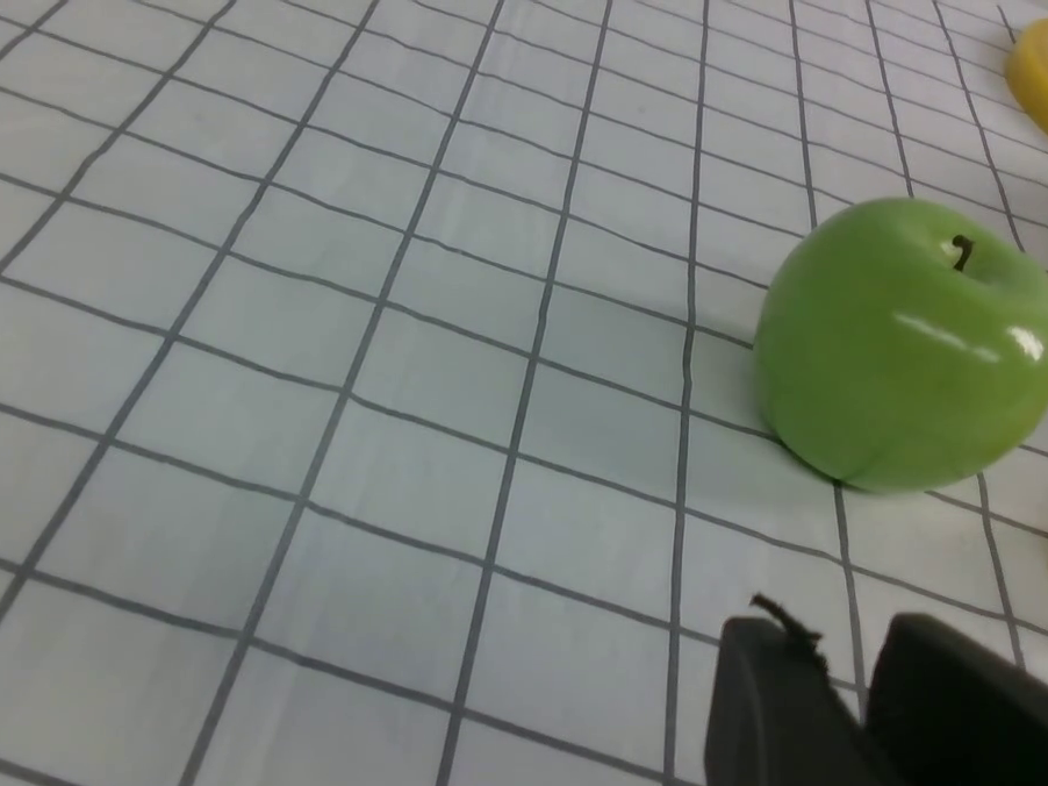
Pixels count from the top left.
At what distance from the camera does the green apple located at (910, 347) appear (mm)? 261 millimetres
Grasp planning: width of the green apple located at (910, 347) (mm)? 74 millimetres
